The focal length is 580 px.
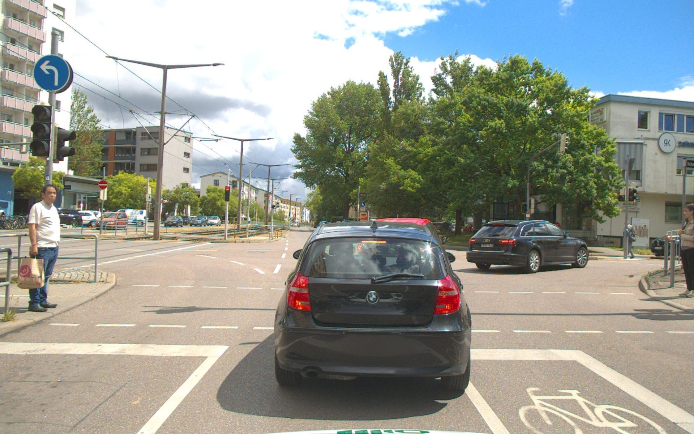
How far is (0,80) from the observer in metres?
64.6

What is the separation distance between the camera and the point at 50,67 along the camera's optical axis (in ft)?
31.9

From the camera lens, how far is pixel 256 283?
12.8m

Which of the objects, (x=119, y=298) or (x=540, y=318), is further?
(x=119, y=298)

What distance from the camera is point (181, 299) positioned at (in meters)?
10.0

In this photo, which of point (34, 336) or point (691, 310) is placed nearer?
point (34, 336)

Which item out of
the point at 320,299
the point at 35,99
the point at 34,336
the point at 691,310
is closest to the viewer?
the point at 320,299

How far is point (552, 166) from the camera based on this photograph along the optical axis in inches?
1386

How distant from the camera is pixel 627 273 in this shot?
16139mm

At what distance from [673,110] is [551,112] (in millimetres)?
14084

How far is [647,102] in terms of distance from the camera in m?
43.2

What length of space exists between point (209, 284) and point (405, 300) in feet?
27.8

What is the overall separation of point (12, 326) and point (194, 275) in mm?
6814

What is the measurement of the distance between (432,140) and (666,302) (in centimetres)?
3851

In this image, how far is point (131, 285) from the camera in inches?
467

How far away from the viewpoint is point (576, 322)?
27.6 feet

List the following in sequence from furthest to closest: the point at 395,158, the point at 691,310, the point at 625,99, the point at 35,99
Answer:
the point at 35,99 → the point at 395,158 → the point at 625,99 → the point at 691,310

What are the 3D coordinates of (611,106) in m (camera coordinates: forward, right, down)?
(43.00, 19.09, -7.52)

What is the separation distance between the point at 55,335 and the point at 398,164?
45.5m

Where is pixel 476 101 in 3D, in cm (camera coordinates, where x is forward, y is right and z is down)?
(3796, 806, -691)

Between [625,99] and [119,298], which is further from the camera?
[625,99]

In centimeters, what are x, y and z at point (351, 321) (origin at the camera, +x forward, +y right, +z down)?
(447, -1, 79)

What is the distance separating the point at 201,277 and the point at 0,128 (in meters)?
62.8
